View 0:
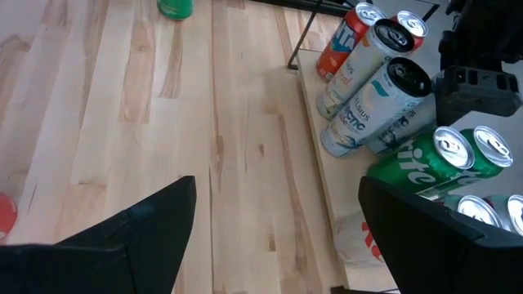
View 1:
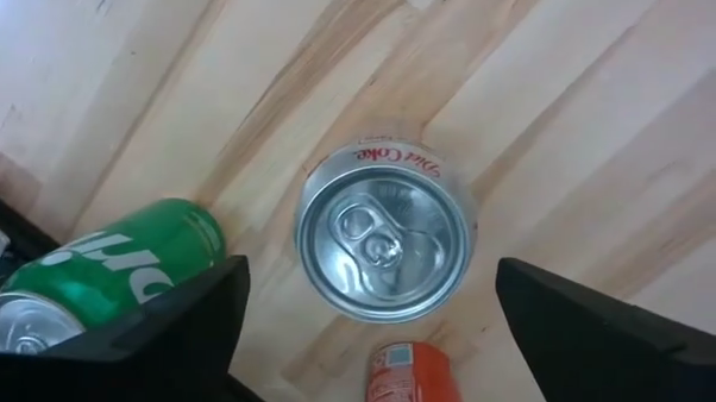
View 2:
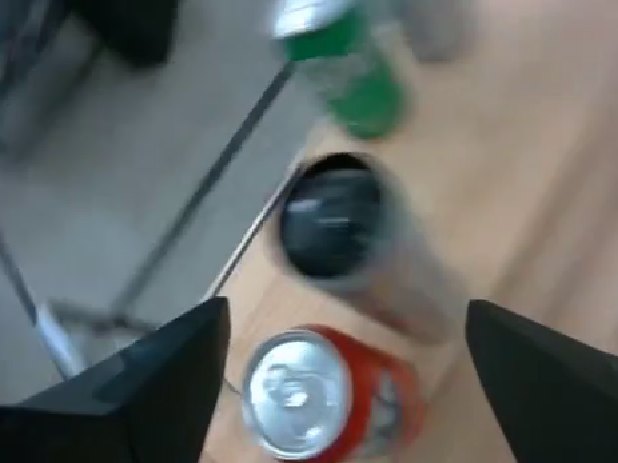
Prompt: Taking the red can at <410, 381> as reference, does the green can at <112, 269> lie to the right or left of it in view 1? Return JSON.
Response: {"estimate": "left"}

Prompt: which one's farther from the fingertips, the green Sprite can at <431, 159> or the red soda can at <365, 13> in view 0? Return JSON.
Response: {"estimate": "red soda can"}

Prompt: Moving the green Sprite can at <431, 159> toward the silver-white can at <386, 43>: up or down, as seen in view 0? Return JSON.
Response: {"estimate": "up"}

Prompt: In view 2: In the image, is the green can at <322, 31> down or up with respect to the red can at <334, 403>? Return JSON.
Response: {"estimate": "up"}

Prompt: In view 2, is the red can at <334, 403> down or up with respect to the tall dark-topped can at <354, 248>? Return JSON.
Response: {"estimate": "down"}

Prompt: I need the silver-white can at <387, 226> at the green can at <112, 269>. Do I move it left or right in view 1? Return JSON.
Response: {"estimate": "left"}

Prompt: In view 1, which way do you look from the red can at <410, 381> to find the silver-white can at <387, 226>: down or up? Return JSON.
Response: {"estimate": "up"}

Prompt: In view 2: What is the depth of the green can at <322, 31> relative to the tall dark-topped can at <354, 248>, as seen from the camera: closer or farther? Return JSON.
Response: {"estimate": "farther"}

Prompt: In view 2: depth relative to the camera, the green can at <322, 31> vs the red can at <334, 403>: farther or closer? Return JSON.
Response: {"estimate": "farther"}

